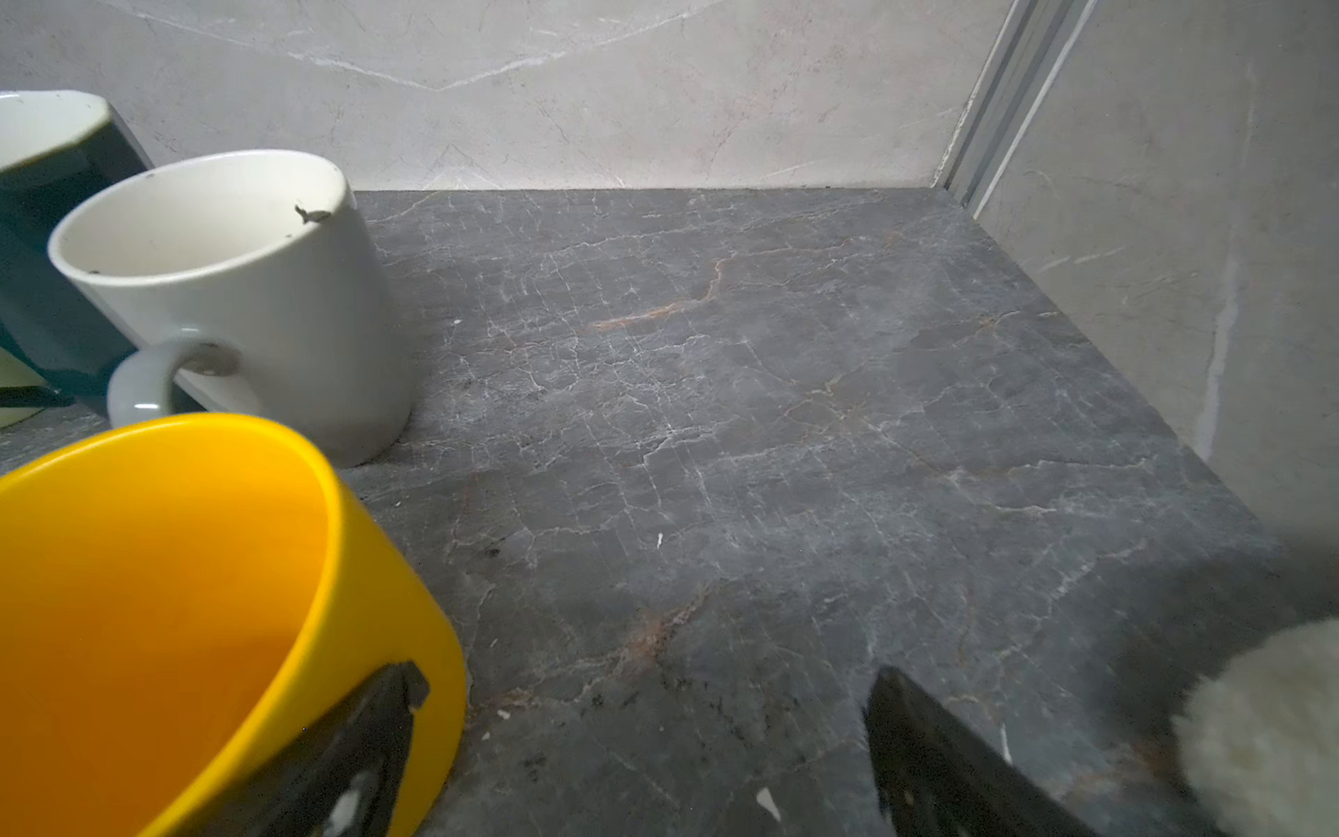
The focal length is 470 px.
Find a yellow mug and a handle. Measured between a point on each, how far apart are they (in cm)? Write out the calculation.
Yellow mug: pixel (211, 594), depth ≈ 11.7 cm
Handle: pixel (141, 379), depth ≈ 12.3 cm
Difference in the image plane ≈ 5.6 cm
Depth difference = 12.3 − 11.7 = 0.6 cm
Distance = √(difference in the image plane² + depth difference²) = √(5.6² + 0.6²) = 5.6 cm
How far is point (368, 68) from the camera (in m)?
0.350
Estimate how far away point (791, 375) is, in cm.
25.6
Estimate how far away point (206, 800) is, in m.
0.059
